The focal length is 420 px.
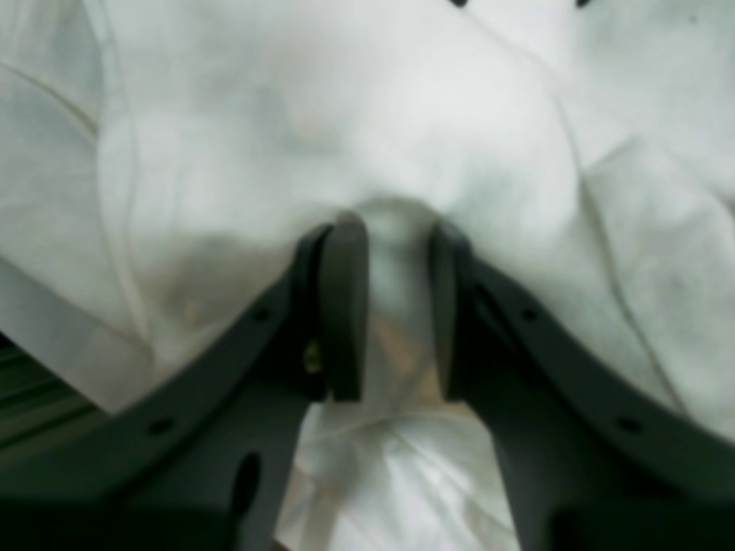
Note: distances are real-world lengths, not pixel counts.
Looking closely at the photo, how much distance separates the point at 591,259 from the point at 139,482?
108mm

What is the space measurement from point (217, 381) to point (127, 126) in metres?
0.10

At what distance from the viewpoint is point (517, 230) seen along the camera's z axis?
0.11m

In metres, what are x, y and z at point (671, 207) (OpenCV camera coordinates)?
(0.078, -0.018, 0.102)

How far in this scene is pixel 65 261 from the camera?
5.71 inches

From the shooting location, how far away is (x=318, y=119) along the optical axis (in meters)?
0.12

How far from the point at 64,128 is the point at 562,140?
15.4 cm

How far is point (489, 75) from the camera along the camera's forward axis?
107 millimetres

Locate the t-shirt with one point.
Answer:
(441, 138)

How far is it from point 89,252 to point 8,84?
0.201 feet

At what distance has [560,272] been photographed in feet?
0.36

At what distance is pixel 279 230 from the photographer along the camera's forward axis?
123 millimetres

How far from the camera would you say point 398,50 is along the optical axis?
111 millimetres

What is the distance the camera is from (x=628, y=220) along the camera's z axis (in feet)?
0.34

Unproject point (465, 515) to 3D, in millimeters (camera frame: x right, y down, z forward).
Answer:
(28, 69, 119)
